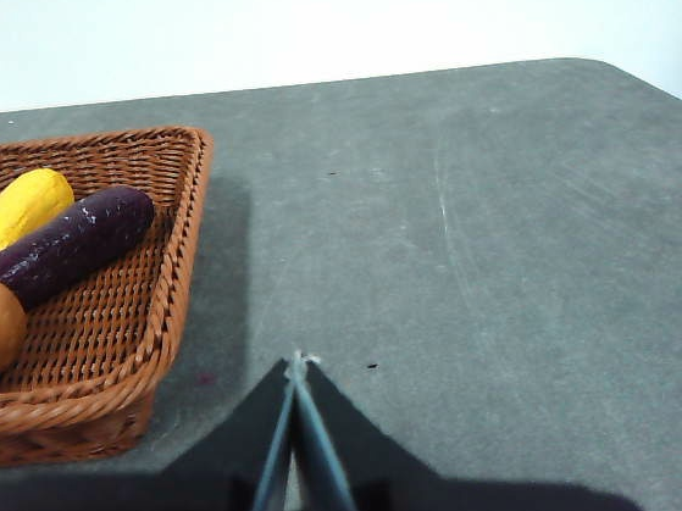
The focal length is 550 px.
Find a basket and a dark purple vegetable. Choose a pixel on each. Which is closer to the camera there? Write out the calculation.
Basket: pixel (73, 400), depth ≈ 20.3 cm
Dark purple vegetable: pixel (105, 223), depth ≈ 35.1 cm
Comparison: 20.3 < 35.1
Closer: basket
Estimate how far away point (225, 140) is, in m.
0.57
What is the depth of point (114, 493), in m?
0.05
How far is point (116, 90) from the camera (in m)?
0.70
